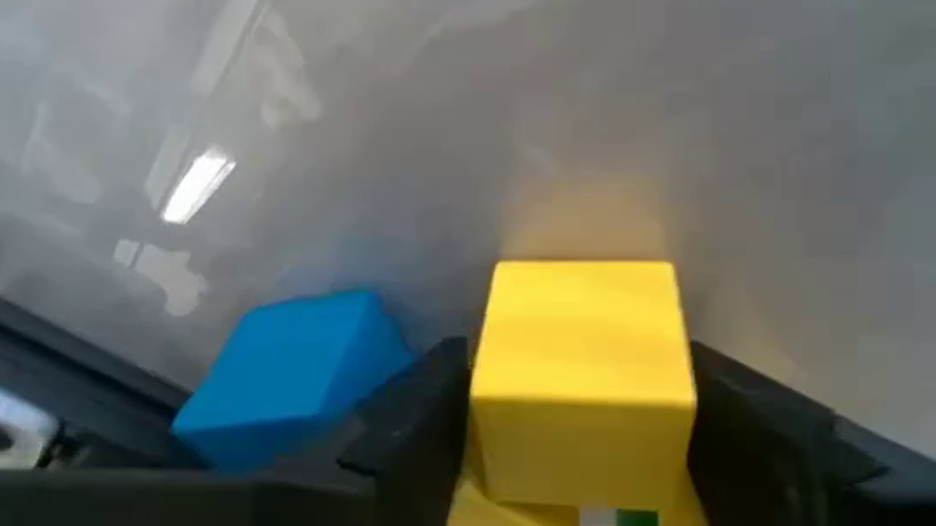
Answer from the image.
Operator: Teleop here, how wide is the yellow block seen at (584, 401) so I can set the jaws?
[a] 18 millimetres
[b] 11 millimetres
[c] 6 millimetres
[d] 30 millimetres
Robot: d
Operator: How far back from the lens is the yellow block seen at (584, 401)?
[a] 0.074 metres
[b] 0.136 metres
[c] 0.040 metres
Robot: a
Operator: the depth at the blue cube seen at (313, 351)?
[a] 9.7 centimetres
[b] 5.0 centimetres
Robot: a
